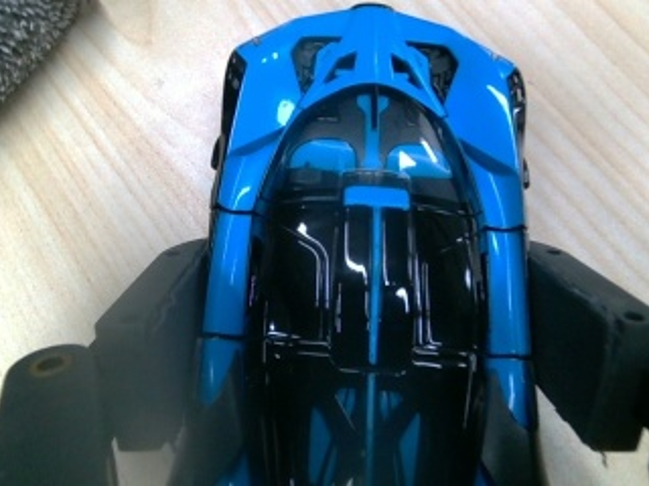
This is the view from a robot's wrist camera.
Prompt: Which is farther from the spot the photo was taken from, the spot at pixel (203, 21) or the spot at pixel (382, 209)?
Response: the spot at pixel (203, 21)

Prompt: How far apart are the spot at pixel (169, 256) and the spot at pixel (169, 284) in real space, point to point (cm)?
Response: 1.3 centimeters

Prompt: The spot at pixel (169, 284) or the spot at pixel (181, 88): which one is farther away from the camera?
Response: the spot at pixel (181, 88)

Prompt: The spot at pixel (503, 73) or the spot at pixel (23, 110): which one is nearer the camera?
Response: the spot at pixel (503, 73)

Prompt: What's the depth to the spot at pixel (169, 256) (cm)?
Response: 8.4 centimeters

